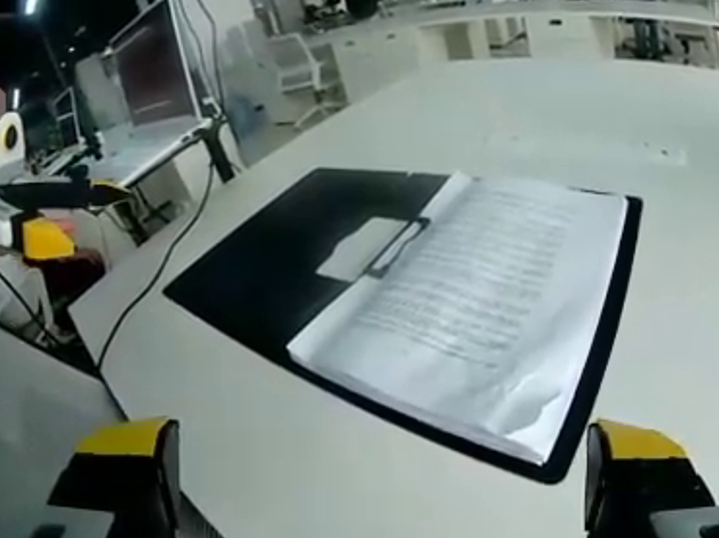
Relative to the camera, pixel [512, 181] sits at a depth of 16.7 inches.
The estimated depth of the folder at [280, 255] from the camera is 18.5 inches.
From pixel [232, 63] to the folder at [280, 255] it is 158.3 inches.
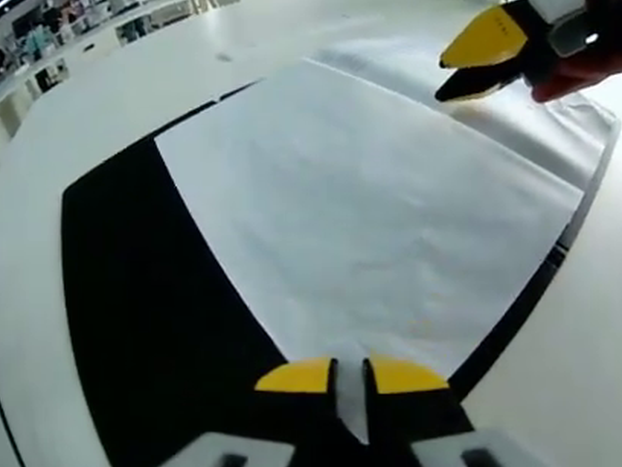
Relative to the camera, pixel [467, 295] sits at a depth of 5.2 inches.
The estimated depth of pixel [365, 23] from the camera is 17.0 inches.
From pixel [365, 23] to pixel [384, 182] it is 15.6 inches.
